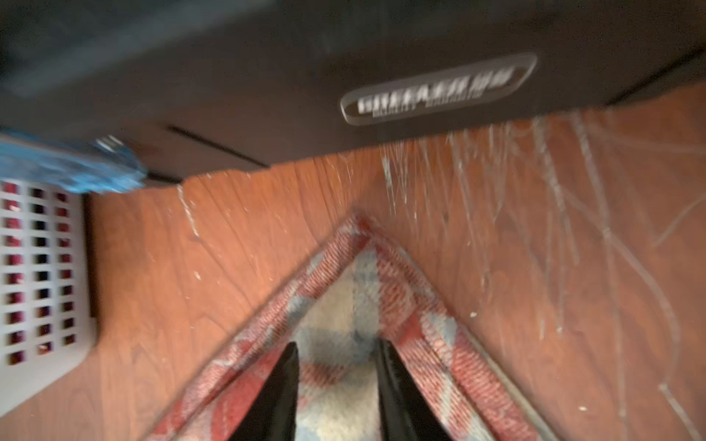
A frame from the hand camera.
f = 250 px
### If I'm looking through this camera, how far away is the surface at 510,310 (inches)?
The camera is 4.7 inches from the surface at 510,310.

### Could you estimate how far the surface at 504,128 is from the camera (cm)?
12.5 centimetres from the camera.

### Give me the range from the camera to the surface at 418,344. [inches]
Roughly 4.7 inches from the viewpoint.

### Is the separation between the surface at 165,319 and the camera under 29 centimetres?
Yes.

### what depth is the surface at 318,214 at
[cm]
The camera is 14.8 centimetres from the surface at 318,214.

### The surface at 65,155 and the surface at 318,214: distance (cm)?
Approximately 10.2 centimetres.

